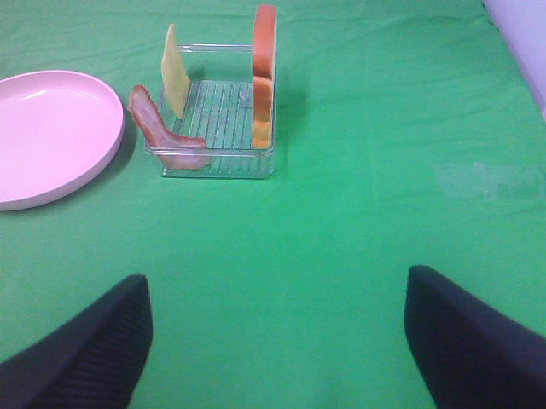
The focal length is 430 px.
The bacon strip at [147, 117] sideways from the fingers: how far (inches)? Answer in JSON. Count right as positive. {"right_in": -4.8}
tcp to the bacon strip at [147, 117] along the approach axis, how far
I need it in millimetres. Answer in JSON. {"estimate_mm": 336}
